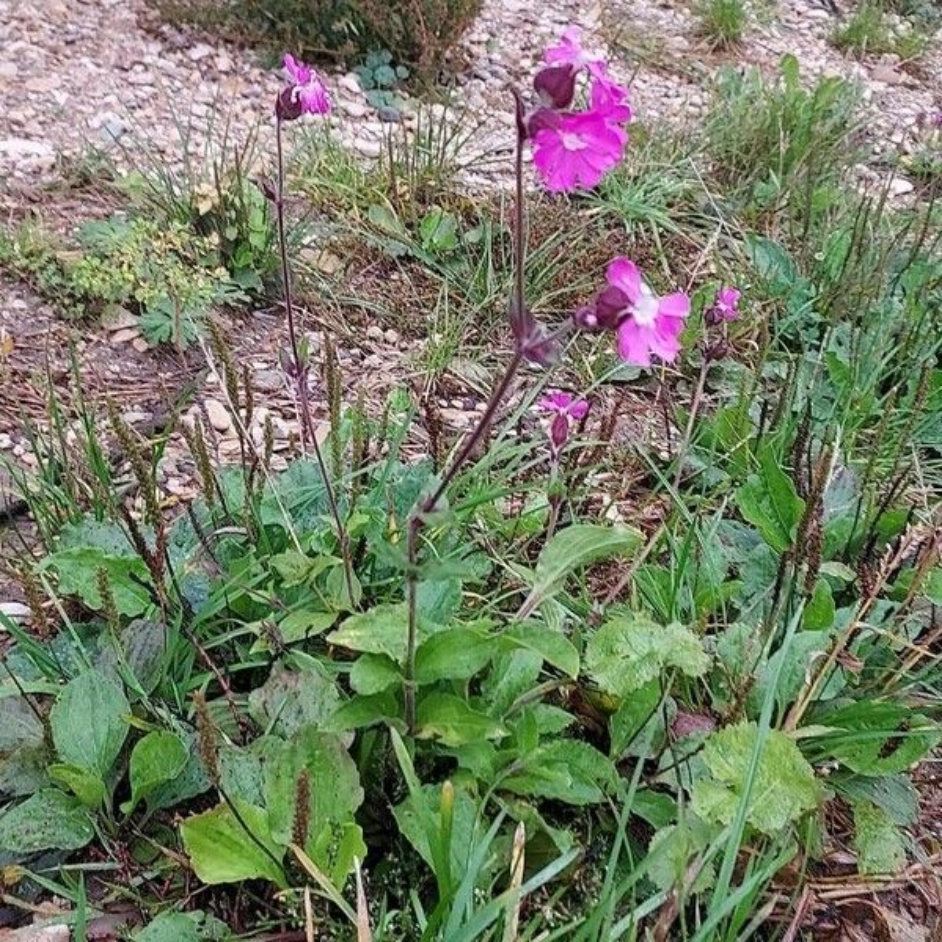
A ruler laid along the pink flower located at x=639, y=316 would read about 5.0 centimeters.
The vector from the pink flower located at x=639, y=316 to the flower cluster located at x=572, y=129 has a length of 8.9 centimeters.
The object referred to as the flower cluster located at x=572, y=129 is roughly 7.3 centimeters long.
From the lens, the green leaf located at x=768, y=784 is about 88.0 centimeters away.
Weighing the grass clump located at x=781, y=135 against the flower cluster located at x=572, y=129 for camera distance, the nearer is the flower cluster.
Straight-line distance, the green leaf located at x=768, y=784 to the grass clump located at x=781, y=135: 94.7 centimeters.
